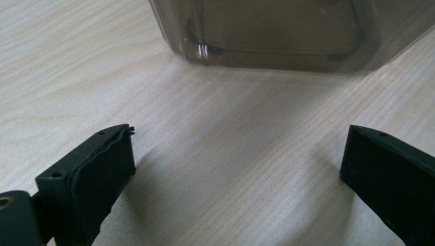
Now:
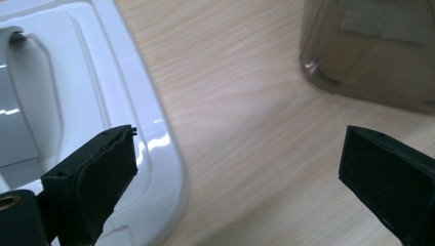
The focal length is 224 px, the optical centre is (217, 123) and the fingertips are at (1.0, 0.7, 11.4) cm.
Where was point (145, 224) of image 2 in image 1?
out of view
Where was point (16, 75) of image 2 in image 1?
out of view
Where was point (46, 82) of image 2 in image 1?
out of view
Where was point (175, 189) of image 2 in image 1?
out of view
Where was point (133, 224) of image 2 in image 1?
out of view
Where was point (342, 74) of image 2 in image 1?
[223, 38]
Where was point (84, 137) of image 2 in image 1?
out of view
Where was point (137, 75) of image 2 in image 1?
out of view
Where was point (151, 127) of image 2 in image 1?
out of view
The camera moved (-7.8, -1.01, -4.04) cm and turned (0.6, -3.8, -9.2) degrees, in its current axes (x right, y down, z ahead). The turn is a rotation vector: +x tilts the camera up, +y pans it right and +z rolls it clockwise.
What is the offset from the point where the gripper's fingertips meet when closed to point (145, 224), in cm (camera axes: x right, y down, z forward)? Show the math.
In image 1: out of view, so can't triangulate
Estimated depth ≈ 12.0 cm
Right of the camera = (x - centre x) * depth / focal length = (145 - 217) * 12.0 / 224 = -3.9 cm
Down from the camera = (y - centre y) * depth / focal length = (224 - 123) * 12.0 / 224 = 5.4 cm
From the fingertips = (right, down, depth) - fingertips = (-3.9, 5.4, 12.0) - (1.0, 0.7, 11.4) = (-4.9, 4.7, 0.6) cm
Would closing now pinch that exact spot? no
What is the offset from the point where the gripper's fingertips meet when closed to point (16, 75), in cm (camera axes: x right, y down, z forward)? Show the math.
In image 1: out of view, so can't triangulate
Estimated depth ≈ 16.2 cm
Right of the camera ≈ -14.8 cm
Down from the camera ≈ -3.5 cm
From the fingertips = (right, down, depth) - fingertips = (-14.8, -3.5, 16.2) - (1.0, 0.7, 11.4) = (-15.8, -4.2, 4.8) cm
Would closing now pinch that exact spot? no
